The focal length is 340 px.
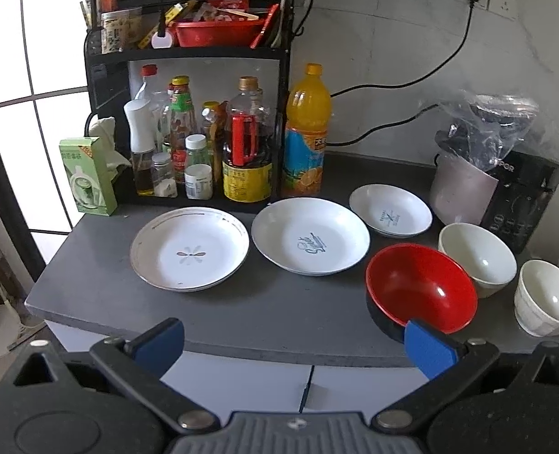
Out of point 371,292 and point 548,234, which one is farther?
point 548,234

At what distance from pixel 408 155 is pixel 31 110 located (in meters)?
1.132

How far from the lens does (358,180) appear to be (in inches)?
31.07

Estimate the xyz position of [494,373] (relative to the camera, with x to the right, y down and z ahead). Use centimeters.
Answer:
(6.1, 4.2, 7.5)

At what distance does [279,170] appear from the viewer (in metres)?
0.689

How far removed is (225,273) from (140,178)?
12.46 inches

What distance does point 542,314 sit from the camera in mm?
389

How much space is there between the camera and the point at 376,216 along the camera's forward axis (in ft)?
2.257

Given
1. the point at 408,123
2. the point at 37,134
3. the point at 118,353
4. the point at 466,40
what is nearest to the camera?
the point at 118,353

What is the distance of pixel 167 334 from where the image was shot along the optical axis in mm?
117

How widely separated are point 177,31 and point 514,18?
73.0cm

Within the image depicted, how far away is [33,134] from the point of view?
864 millimetres

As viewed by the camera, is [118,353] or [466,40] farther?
[466,40]

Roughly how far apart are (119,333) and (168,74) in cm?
58.0

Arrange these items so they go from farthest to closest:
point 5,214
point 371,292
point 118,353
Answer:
point 5,214
point 371,292
point 118,353

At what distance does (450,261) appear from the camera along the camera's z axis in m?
0.469

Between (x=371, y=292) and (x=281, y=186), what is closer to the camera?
(x=371, y=292)

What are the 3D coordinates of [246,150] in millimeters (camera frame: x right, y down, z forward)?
(-62, -142, 620)

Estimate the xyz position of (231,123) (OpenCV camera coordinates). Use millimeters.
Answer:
(-89, -189, 592)

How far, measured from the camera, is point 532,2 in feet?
1.571

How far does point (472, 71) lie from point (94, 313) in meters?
0.914

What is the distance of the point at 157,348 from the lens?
0.352 feet

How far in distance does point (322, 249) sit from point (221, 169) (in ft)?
0.905
